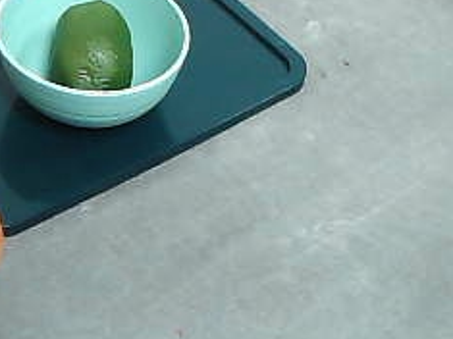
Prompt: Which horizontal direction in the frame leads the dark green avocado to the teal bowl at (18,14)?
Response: left

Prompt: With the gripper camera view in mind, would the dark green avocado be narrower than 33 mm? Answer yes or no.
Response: No.

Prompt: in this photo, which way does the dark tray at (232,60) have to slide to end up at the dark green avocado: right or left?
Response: left

